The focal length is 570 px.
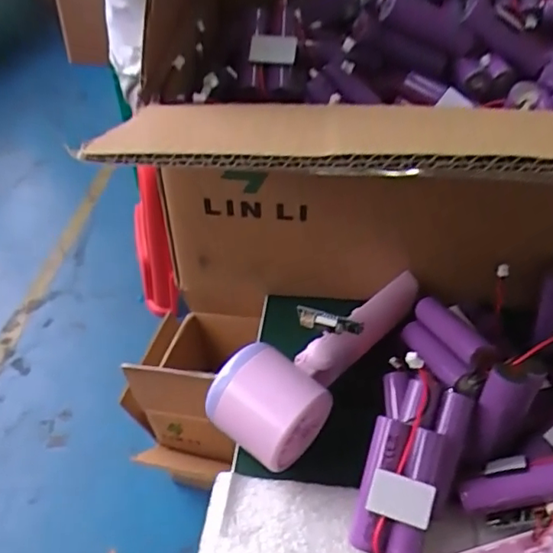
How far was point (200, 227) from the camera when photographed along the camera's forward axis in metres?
0.39

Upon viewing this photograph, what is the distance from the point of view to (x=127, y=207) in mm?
1313

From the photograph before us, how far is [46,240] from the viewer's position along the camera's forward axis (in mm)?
1544

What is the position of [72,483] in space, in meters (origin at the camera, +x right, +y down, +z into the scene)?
(-0.384, 0.388, 1.063)

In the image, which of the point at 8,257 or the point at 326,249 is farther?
the point at 8,257

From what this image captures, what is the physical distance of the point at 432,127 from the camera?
311 mm

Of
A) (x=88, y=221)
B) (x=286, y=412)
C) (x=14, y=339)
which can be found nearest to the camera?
(x=286, y=412)

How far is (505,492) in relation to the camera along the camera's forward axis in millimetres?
292

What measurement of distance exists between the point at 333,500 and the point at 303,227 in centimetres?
17.0

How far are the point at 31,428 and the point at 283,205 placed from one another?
98.3 cm

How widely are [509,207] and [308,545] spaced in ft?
0.75

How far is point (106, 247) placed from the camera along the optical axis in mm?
1431

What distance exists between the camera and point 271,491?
323mm

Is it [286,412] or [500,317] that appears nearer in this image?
[286,412]

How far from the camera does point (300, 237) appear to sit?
38.8 centimetres

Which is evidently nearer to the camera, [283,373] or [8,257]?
[283,373]

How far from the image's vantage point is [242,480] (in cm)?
32.7

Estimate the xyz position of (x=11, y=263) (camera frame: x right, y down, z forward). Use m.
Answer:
(-0.733, -0.037, 1.564)

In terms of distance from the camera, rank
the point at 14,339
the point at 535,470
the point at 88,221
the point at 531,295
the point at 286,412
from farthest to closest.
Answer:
1. the point at 88,221
2. the point at 14,339
3. the point at 531,295
4. the point at 286,412
5. the point at 535,470

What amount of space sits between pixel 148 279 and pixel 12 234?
1.740ft

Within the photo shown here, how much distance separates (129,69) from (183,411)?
0.67 meters

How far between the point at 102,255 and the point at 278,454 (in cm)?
123.4

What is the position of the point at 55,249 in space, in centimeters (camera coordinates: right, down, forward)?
(-58.9, -7.2, 150.8)
